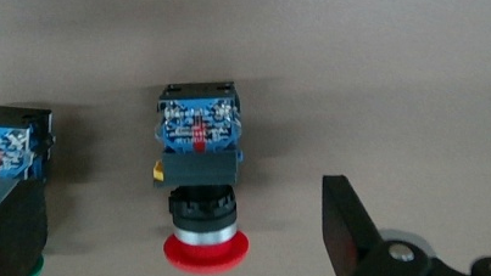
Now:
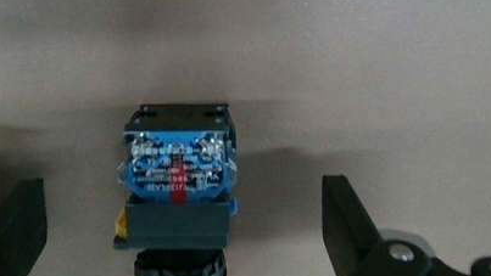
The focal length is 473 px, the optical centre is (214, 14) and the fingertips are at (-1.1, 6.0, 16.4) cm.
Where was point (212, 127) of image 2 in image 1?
[223, 95]
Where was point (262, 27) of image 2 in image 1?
[258, 23]
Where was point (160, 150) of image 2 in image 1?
[185, 113]
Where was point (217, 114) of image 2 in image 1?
[226, 88]
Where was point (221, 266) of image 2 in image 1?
[232, 199]
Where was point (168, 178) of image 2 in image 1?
[192, 133]
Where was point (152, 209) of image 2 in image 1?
[181, 157]
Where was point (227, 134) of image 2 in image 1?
[233, 101]
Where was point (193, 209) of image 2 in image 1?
[210, 156]
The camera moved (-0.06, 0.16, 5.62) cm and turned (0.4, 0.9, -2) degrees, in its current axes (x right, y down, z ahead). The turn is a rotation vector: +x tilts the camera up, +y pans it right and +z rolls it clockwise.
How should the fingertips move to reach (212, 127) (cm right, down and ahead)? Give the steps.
Match in image 1: (223, 95)
Lens distortion: small
With the camera's turn undone = (223, 95) rotated by (-0.4, -0.9, 2) degrees = (213, 99)
Disparity in y = 99 − 127 = -28 px
Pixels from centre = 99 − 14 = 85 px
Depth = (focal length × move down − pixels from centre × move ahead) / disparity = (473 × 0.16 − 85 × 5.62) / (-28) = (75.68 − 477.7) / (-28) = -402.02 / (-28) = 14.4 cm
Right of the camera = (x − centre x) × depth / focal length = (212 − 214) × 14.4 / 473 = -0.1 cm
Down from the camera = (y − centre y) × depth / focal length = (127 − 14) × 14.4 / 473 = 3.4 cm
From the fingertips = (right, down, depth) − fingertips = (-0.1, 3.4, 14.4) − (-1.1, 6.0, 16.4) = (1.0, -2.6, -2.0) cm
Would the fingertips close on that exact spot? no
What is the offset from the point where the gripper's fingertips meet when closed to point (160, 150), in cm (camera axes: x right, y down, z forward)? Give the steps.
Match in image 1: (185, 113)
Lens distortion: small
With the camera's turn undone = (185, 113) rotated by (-0.4, -0.9, 2) degrees = (174, 115)
Disparity in y = 115 − 150 = -35 px
Pixels from centre = 115 − 14 = 101 px
Depth = (focal length × move down − pixels from centre × move ahead) / disparity = (473 × 0.16 − 101 × 5.62) / (-35) = (75.68 − 567.62) / (-35) = -491.94 / (-35) = 14.1 cm
Right of the camera = (x − centre x) × depth / focal length = (160 − 214) × 14.1 / 473 = -1.6 cm
Down from the camera = (y − centre y) × depth / focal length = (150 − 14) × 14.1 / 473 = 4.1 cm
From the fingertips = (right, down, depth) − fingertips = (-1.6, 4.1, 14.1) − (-1.1, 6.0, 16.4) = (-0.5, -1.9, -2.3) cm
Would the fingertips close on that exact spot? no
